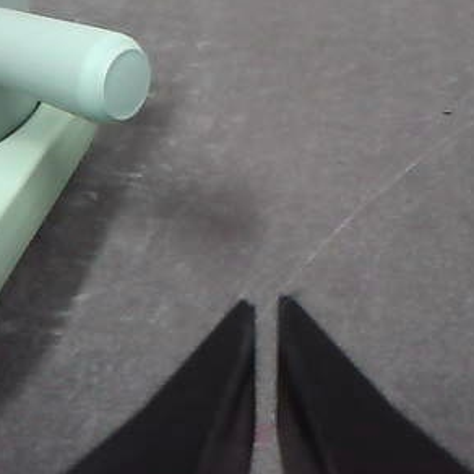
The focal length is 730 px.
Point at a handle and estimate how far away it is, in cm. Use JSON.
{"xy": [90, 70], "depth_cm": 24.0}
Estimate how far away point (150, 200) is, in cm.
38.2
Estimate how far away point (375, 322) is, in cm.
30.6
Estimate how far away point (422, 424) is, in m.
0.26
